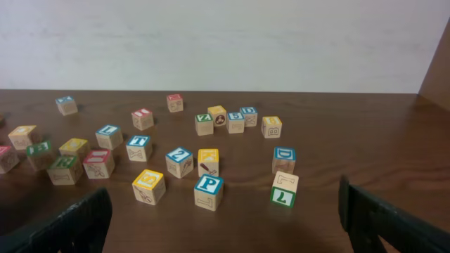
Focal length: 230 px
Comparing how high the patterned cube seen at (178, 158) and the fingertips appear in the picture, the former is higher.
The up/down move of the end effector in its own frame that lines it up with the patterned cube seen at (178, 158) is 11 cm down.
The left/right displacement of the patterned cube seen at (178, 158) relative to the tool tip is 7 cm to the left.
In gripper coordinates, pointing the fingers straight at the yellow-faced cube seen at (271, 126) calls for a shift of 9 cm to the right and 11 cm down.
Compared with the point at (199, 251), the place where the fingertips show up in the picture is higher.
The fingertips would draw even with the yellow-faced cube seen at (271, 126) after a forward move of 32 cm.
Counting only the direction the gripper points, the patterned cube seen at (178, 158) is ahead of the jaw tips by 21 cm.
